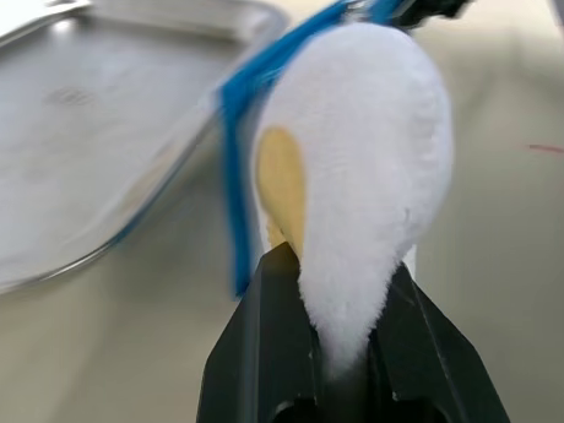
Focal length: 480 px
Check the photo: how much farther is the point at 117,202 than the point at 90,402? (in centimetres) Leave out the unit.
=> 5.5
Check the photo: how much farther is the point at 41,50 than the point at 313,48? (in centimetres) Leave out the unit.
=> 24.7
Check the photo: how much farther is the point at 109,91 than the point at 329,272? (in centimetres) Leave out the unit.
=> 22.0
Range to the point at 406,185? (in centimetres) Leave out the unit.
=> 6.6
Straight-line distance, the point at 117,202 to the point at 329,272? (in centimetres) Leave out the unit.
=> 14.6
The point at 406,185 from the point at 41,50, distance? (in centimetres) Leave out the unit.
=> 33.4
